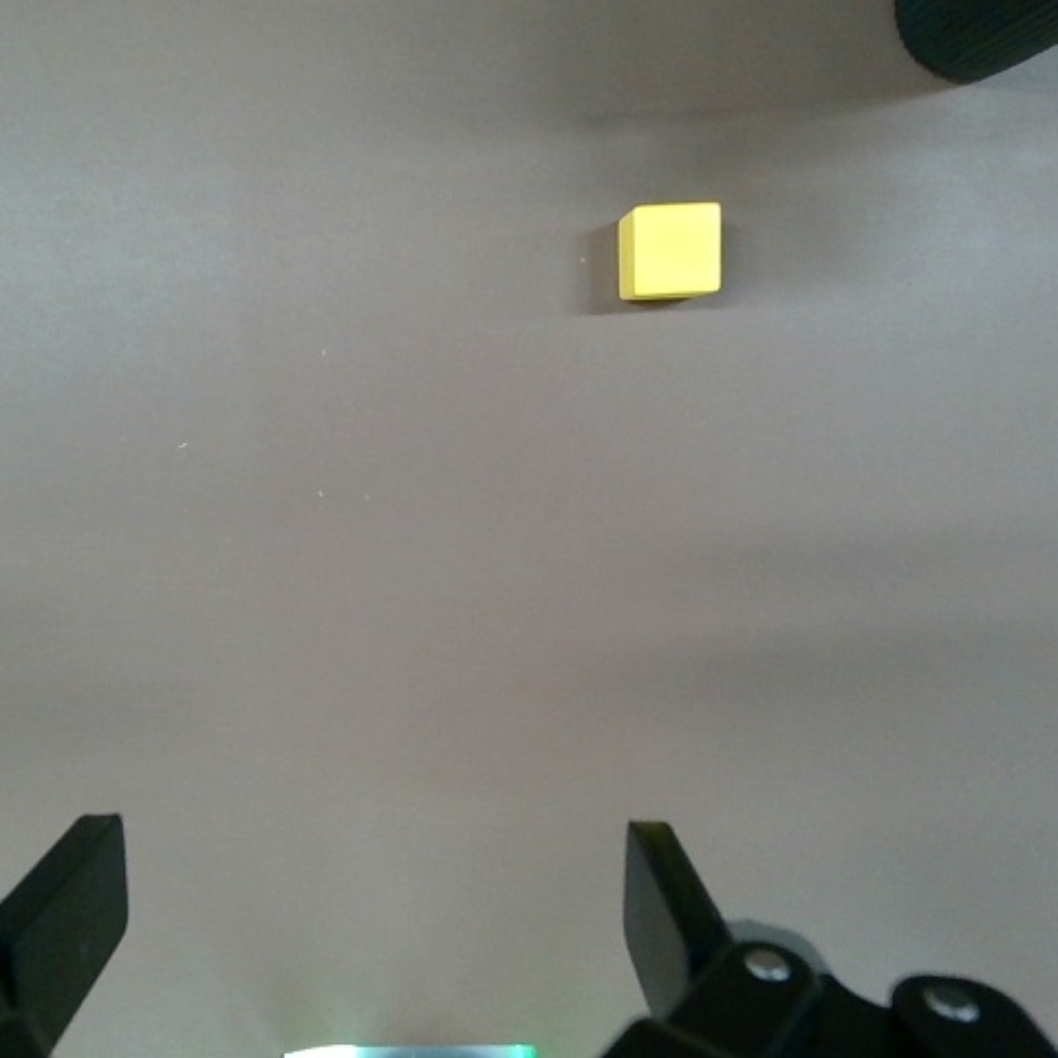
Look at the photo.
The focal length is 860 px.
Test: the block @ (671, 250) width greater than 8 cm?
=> No.
